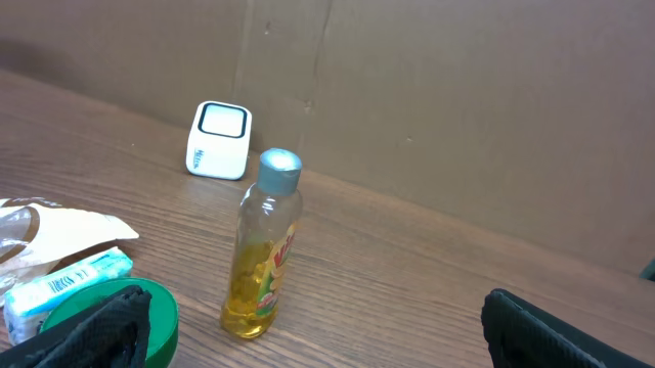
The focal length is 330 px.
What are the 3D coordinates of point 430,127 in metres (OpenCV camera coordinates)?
(0.184, -0.096, 0.577)

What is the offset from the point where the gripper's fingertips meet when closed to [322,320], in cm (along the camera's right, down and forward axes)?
(-0.1, 10.1, 23.1)

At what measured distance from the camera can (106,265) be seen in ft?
0.843

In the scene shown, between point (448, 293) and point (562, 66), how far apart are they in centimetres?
38.8

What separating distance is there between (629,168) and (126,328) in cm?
70.8

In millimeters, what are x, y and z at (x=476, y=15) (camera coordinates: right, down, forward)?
(232, -254, 502)

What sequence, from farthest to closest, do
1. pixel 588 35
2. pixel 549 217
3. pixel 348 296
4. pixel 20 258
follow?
pixel 549 217 → pixel 588 35 → pixel 348 296 → pixel 20 258

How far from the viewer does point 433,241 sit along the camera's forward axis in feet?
1.695

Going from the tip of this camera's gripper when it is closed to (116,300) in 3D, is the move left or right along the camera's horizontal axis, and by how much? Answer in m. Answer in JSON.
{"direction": "left", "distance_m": 0.051}

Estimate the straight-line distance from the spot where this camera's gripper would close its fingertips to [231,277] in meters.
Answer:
0.194

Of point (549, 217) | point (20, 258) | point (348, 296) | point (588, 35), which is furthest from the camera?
point (549, 217)

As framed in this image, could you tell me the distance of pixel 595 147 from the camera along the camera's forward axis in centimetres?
53.2

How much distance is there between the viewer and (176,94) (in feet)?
2.173

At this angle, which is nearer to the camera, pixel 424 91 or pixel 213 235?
pixel 213 235

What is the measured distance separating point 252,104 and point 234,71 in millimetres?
68

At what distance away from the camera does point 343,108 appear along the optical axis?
1.965 ft

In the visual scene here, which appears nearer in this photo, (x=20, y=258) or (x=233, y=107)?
(x=20, y=258)

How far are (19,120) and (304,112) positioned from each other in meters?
0.466

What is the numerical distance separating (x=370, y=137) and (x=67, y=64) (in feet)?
2.156

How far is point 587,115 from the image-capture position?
1.697 feet

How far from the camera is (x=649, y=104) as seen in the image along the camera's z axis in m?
0.496

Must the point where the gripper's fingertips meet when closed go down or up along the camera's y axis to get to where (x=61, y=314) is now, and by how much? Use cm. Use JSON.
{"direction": "down", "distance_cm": 3.6}

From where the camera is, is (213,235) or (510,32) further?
(510,32)

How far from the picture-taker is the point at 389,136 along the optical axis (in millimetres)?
599

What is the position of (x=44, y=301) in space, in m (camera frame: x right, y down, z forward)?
(-0.186, 0.079, 0.218)

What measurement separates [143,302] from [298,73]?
551 millimetres

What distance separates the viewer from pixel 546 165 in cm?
55.8
